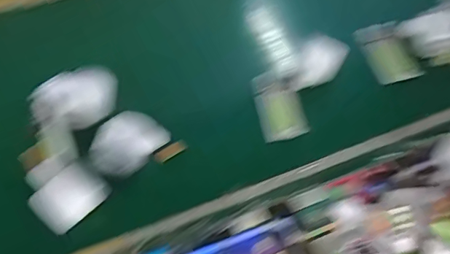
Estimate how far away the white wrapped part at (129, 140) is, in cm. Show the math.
Edge pixels: (98, 170), (152, 117)
Actual size ~ 9.4 cm
Size in pixels = sqrt((152 - 98)**2 + (170 - 117)**2) = 76 px
Focal length ~ 450 px
Depth = focal length * actual size / size in pixels = 450 * 9.4 / 76 = 55.7 cm
